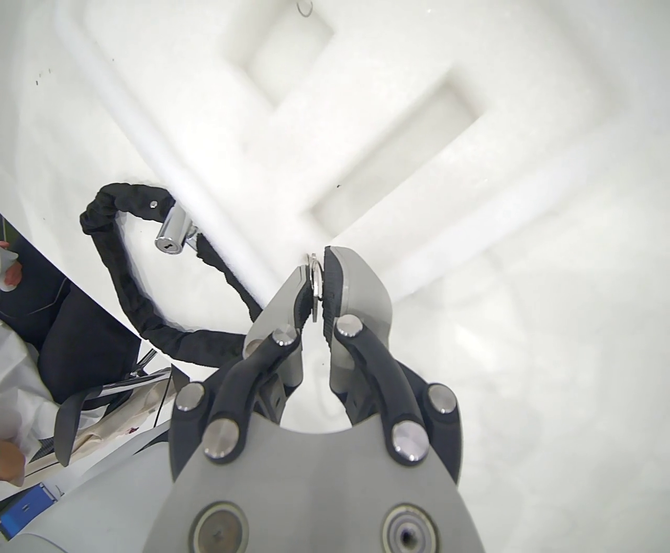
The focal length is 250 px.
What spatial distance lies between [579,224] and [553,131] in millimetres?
60

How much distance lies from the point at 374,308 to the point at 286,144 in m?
0.103

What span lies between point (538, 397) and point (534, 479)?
0.295 feet

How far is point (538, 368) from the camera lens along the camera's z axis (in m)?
0.155

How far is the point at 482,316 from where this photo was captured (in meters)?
0.158

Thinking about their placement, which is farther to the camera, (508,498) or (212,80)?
(508,498)

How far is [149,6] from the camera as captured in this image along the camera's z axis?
5.12 inches

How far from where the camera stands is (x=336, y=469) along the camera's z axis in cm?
5.1

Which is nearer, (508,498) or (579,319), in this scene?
(579,319)

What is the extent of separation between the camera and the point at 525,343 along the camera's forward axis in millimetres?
153

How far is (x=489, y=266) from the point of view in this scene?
0.146 metres

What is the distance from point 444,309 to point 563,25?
0.148 metres

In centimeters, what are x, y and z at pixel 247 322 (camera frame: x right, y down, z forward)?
(-7.2, 5.2, 23.3)

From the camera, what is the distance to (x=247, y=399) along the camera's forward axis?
0.208 feet

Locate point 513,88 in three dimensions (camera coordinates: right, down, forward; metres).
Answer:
(0.077, -0.073, 0.094)

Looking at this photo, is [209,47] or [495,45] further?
[209,47]

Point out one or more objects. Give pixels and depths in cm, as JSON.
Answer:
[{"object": "small metal key", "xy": [314, 279], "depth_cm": 11.9}, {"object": "white foam tray", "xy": [392, 130], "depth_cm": 11.4}]

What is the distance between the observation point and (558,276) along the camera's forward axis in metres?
0.134
